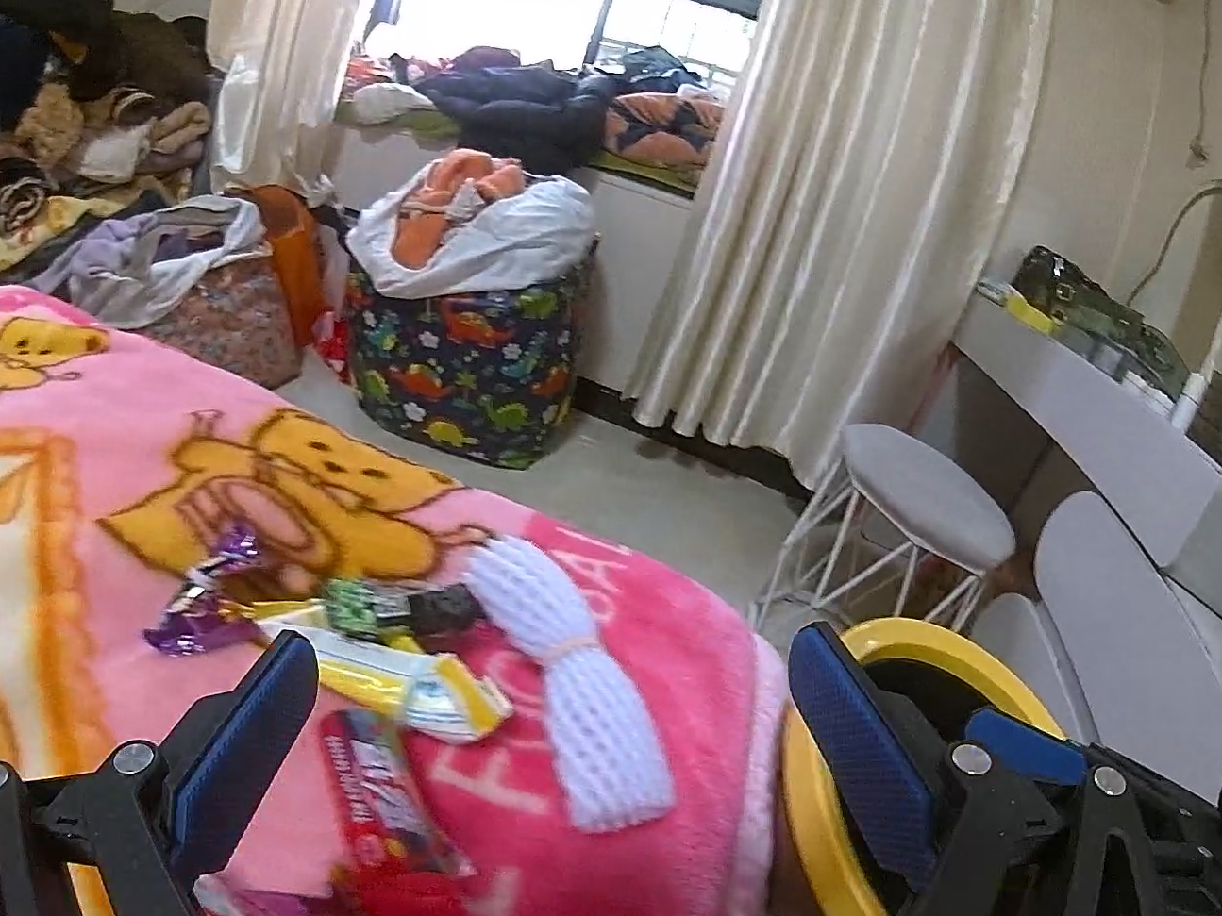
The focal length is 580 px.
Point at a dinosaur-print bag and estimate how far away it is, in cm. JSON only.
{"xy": [476, 374], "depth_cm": 113.9}
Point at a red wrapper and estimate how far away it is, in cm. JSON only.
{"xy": [402, 869], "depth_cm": 15.0}
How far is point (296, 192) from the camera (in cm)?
133.7
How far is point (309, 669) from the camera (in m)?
0.105
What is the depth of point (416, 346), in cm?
112.6
